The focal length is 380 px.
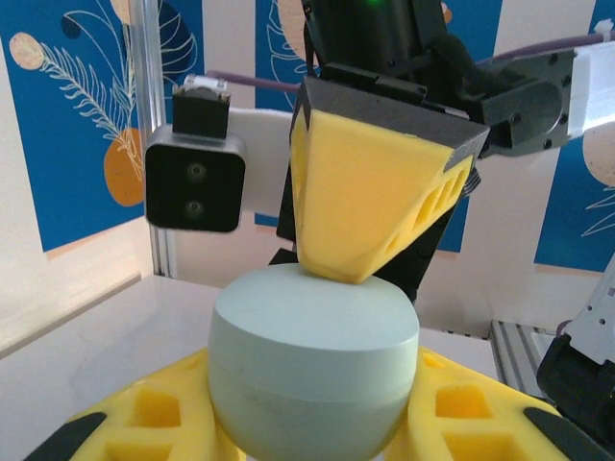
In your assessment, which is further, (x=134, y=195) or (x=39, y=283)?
(x=134, y=195)

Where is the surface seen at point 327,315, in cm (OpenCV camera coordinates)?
(0.3, 1.6, 6.7)

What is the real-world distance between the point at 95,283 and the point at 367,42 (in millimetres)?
735

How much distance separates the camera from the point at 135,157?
797 millimetres

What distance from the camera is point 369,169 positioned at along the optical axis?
0.275 feet

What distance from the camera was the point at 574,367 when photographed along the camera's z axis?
0.369 m

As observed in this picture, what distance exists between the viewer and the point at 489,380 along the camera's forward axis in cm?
7.2

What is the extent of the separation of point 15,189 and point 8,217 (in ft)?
0.142

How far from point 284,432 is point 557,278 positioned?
745 mm

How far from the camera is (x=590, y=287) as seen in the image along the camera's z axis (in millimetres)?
647

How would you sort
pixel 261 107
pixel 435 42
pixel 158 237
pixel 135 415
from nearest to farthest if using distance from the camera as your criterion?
pixel 135 415 → pixel 435 42 → pixel 261 107 → pixel 158 237

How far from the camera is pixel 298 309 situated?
2.69 inches

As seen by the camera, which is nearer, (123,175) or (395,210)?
(395,210)

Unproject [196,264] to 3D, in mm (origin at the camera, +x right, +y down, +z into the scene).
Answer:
(-265, 85, 894)

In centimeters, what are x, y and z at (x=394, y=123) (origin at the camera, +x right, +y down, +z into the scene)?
(2.1, -2.6, 9.4)

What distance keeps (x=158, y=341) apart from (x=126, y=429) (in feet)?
2.010

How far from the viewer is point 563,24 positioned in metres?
0.571

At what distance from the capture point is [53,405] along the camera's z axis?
0.474 metres

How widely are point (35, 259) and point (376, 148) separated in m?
0.701

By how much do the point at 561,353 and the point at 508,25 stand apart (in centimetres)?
49.7

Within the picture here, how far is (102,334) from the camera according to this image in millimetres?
624

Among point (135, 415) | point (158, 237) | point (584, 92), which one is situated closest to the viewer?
point (135, 415)

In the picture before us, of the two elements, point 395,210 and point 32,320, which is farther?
point 32,320
